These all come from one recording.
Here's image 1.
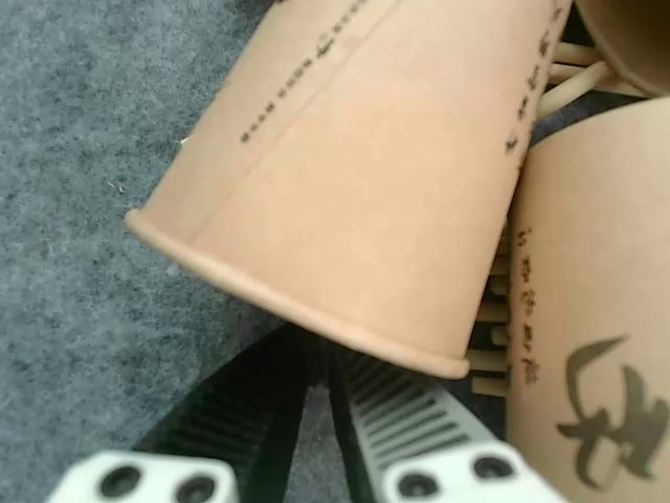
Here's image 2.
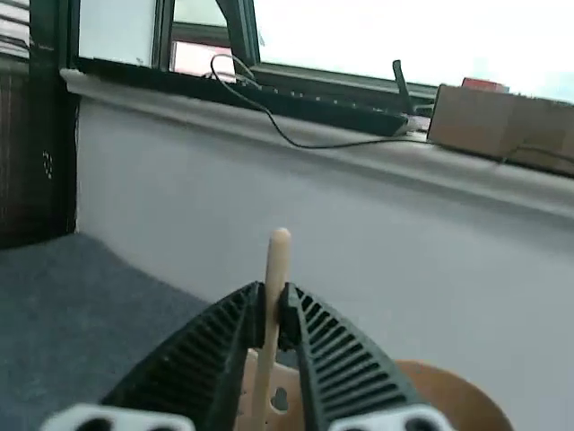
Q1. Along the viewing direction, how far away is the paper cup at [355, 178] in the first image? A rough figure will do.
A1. 0.07 m

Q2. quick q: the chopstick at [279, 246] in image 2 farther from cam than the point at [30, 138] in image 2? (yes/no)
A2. no

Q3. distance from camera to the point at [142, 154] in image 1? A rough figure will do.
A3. 0.15 m

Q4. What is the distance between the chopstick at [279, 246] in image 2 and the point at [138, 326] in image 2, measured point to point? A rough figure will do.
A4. 0.43 m

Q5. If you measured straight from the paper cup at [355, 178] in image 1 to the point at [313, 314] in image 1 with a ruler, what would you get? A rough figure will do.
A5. 0.02 m

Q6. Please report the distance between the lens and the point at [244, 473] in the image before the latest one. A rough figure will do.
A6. 0.07 m

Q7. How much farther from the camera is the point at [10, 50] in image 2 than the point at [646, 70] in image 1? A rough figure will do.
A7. 0.40 m

